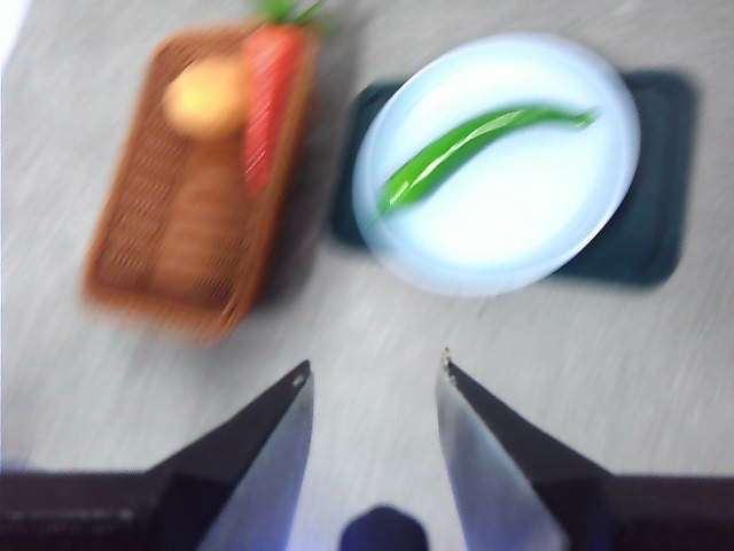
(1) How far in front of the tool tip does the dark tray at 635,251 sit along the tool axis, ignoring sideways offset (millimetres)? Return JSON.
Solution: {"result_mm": 210}
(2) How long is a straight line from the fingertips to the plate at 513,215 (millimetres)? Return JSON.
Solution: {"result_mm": 276}
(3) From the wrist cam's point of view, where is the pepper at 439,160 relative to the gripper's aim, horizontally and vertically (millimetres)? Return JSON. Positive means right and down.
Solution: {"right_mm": 48, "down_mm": -12}
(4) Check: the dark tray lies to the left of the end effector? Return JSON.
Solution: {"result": false}
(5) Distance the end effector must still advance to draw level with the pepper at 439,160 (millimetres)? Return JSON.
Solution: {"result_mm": 276}
